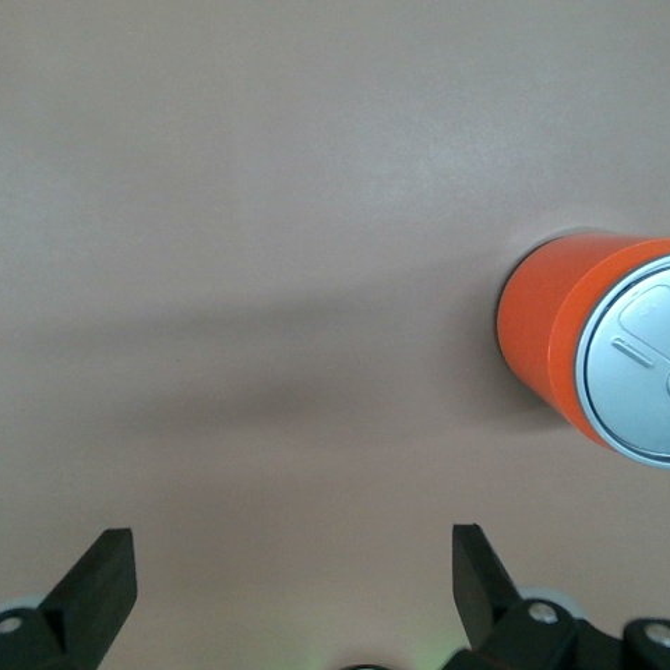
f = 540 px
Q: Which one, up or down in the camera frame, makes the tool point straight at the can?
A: up
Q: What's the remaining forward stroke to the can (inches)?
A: 9.0 inches
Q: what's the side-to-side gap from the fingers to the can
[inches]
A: right by 9.4 inches
